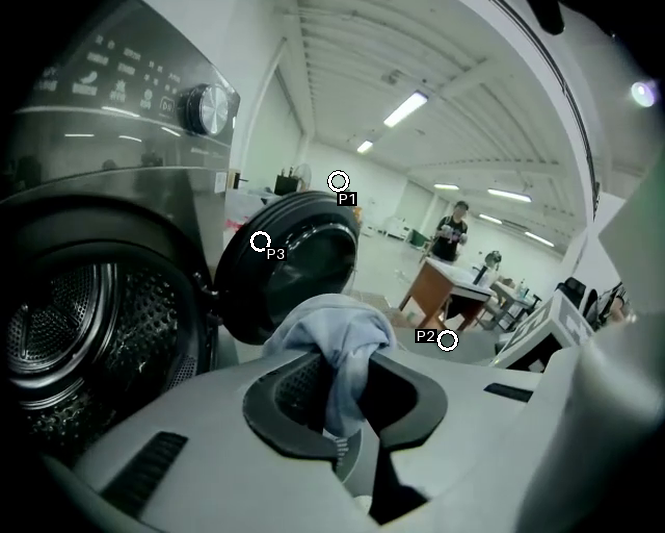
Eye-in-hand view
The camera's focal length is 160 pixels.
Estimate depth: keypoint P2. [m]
1.00 meters

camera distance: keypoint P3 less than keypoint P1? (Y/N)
Y

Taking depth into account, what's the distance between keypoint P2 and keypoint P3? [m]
1.39 meters

